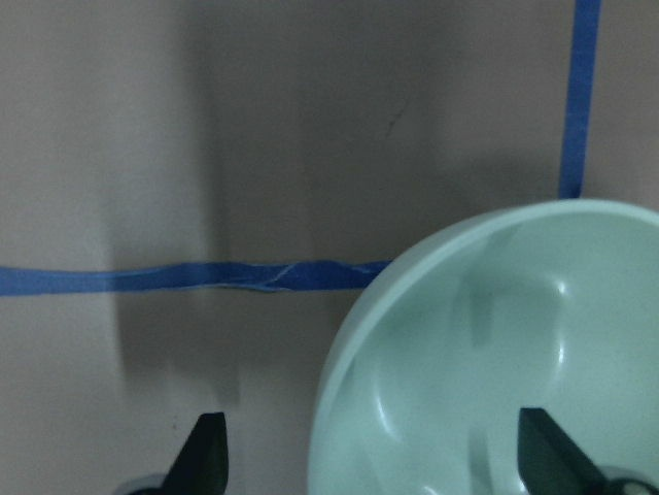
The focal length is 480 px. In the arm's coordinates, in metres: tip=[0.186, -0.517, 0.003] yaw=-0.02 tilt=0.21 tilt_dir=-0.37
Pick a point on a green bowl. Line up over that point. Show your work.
Green bowl: pixel (518, 308)
Going straight down, the gripper lands at: (369, 420)
Offset right in the picture ≈ 0.056 m
Offset up in the picture ≈ 0.033 m
Picture right, in the arm's axes = (cos(yaw), sin(yaw)) = (cos(-0.02), sin(-0.02)) = (1.000, -0.020)
Picture up, in the arm's axes = (-sin(yaw), cos(yaw)) = (0.020, 1.000)
Move = offset right × picture right + offset up × picture up = 0.056 × (1.000, -0.020) + 0.033 × (0.020, 1.000) = (0.057, 0.032) m
New position = tip + move = (0.186, -0.517) + (0.057, 0.032) = (0.243, -0.485) m
Length of the move = √(0.057² + 0.032²) = 0.065 m
Lined up before moving (within 0.02 m)? 0.065 ≥ 0.02, so no
